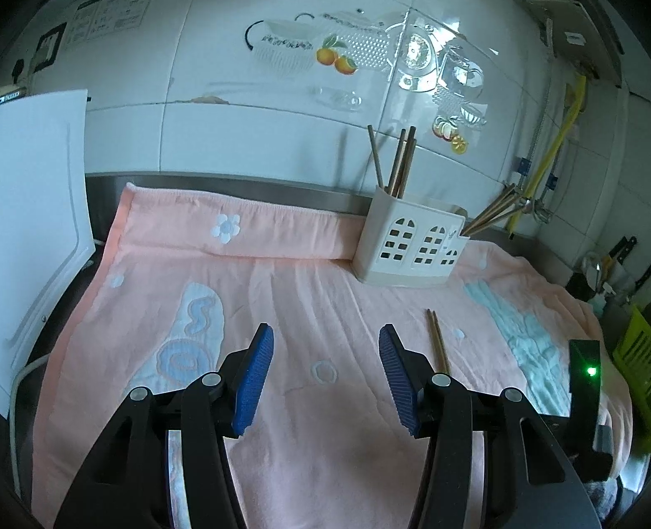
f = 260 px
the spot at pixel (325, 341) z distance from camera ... 0.278 m
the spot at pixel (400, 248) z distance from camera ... 0.376 m
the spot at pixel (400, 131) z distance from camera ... 0.375 m
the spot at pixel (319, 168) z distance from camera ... 0.384 m
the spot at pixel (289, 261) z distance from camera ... 0.394 m
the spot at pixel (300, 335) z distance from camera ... 0.278 m
